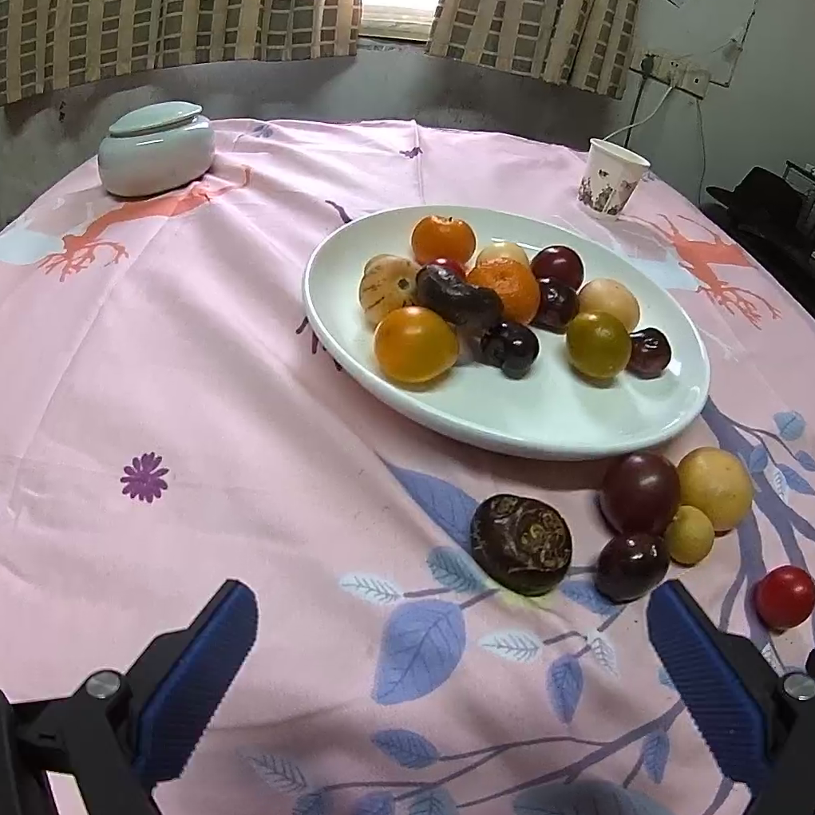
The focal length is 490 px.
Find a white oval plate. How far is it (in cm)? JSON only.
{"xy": [553, 424], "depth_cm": 25.3}
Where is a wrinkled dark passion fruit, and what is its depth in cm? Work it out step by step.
Location: (520, 543)
Edges: (469, 532), (572, 558)
Span in pixels = sqrt((572 - 469)^2 + (558 - 532)^2) = 106 px
Physical span: about 4.2 cm
Distance from the camera = focal length * physical span / span in pixels = 490 * 4.2 / 106 = 19.4 cm
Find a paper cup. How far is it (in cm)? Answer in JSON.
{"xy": [618, 176], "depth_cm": 45.2}
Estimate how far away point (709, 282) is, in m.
0.423
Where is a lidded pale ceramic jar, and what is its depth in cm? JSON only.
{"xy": [157, 149], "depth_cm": 36.2}
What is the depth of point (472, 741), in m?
0.146
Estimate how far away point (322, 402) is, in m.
0.237
